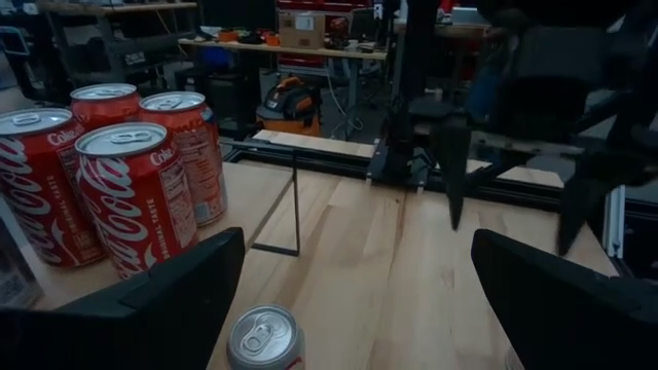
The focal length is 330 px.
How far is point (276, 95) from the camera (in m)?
2.48
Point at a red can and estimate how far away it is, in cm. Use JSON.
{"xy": [39, 132], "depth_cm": 22.9}
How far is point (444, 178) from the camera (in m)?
0.26
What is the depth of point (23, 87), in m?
3.44
